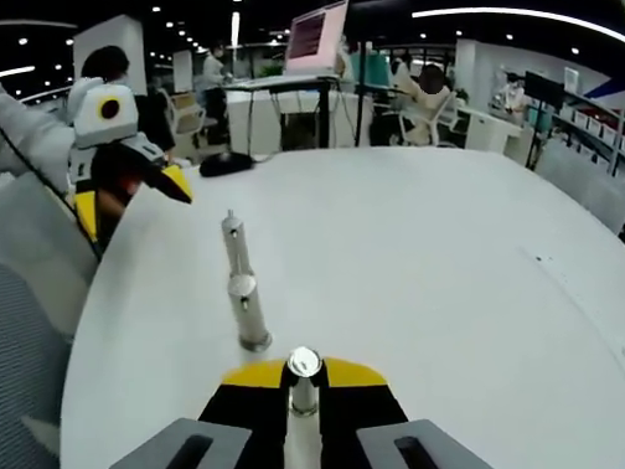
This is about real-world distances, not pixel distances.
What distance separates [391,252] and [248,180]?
11.04 inches

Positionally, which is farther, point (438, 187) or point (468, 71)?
point (468, 71)

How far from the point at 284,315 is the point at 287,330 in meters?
0.016

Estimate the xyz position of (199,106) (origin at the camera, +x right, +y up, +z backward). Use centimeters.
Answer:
(-133.5, 156.7, -268.8)

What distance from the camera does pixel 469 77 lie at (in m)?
4.088

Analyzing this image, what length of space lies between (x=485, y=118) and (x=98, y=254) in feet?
11.960

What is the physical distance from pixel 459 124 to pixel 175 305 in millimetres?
3808

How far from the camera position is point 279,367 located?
94 mm

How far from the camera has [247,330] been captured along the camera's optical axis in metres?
0.176

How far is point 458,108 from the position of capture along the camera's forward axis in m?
2.895

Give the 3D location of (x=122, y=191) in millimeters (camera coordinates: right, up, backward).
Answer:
(-232, 56, -258)

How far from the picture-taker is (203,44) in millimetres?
3956

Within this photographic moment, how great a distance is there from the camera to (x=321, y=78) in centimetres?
58.4

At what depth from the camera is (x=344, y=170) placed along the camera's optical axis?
1.630ft

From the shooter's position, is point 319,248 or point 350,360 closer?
point 350,360

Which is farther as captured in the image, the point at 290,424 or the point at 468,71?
the point at 468,71

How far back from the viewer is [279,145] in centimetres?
197.1
